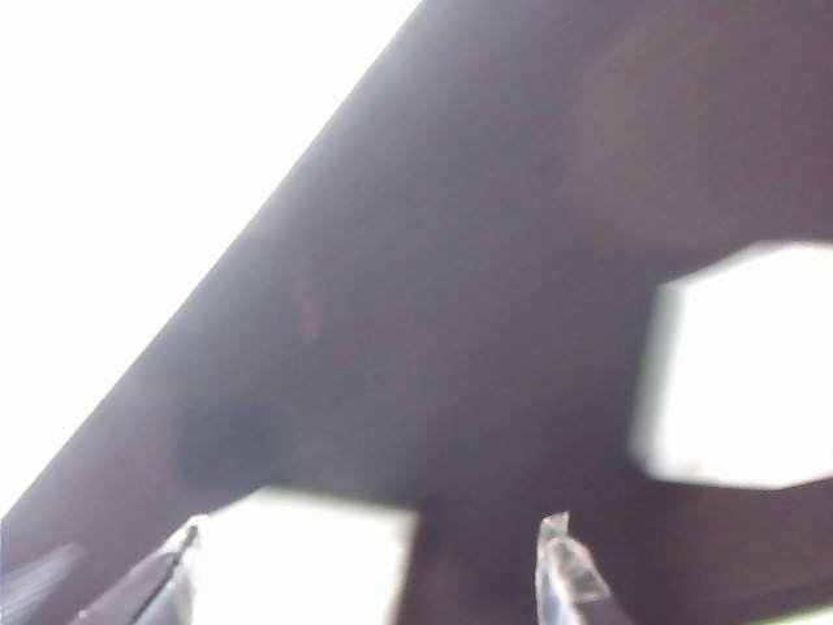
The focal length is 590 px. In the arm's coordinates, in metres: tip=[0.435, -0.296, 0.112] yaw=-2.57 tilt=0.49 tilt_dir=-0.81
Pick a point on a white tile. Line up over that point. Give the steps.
White tile: pixel (313, 554)
Going straight down, the gripper lands at: (415, 451)
Gap right in the image ≈ -0.027 m
Gap up in the image ≈ -0.029 m
Image right, in the arm's axes = (cos(yaw), sin(yaw)) = (cos(-2.57), sin(-2.57)) = (-0.841, -0.541)
Image up, in the arm's axes = (-sin(yaw), cos(yaw)) = (0.541, -0.841)
Move = gap right × image right + gap up × image up = -0.027 × (-0.841, -0.541) + (-0.029) × (0.541, -0.841) = (0.007, 0.039) m
Goal = tip + move = (0.435, -0.296) + (0.007, 0.039) = (0.442, -0.257) m
Length of the move = √(0.007² + 0.039²) = 0.040 m
Lined up before the move (within 0.02 m)? 0.040 ≥ 0.02, so no
